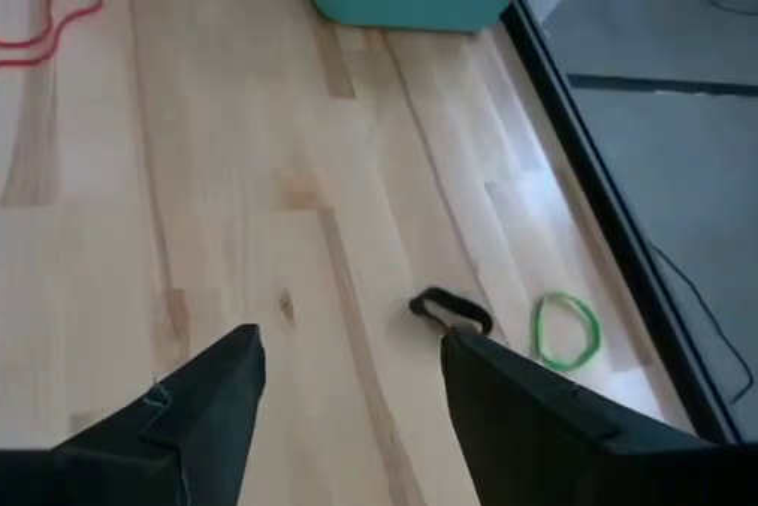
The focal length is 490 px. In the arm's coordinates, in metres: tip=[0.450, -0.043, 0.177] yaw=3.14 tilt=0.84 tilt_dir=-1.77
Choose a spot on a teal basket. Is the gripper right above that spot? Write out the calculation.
Teal basket: at (447, 21)
Where the gripper would land: (262, 440)
Offset right in the picture ≈ 0.147 m
Offset up in the picture ≈ 0.356 m
Picture right, in the arm's axes = (cos(yaw), sin(yaw)) = (cos(3.14), sin(3.14)) = (-1.000, 0.002)
Picture up, in the arm's axes = (-sin(yaw), cos(yaw)) = (-0.002, -1.000)
Move = offset right · picture right + offset up · picture up = 0.147 · (-1.000, 0.002) + 0.356 · (-0.002, -1.000) = (-0.148, -0.356) m
Goal = tip + move = (0.450, -0.043) + (-0.148, -0.356) = (0.302, -0.399) m
Distance to move = √((-0.148)² + (-0.356)²) = 0.386 m
Lined up (within 0.02 m)? 0.386 ≥ 0.02, so no
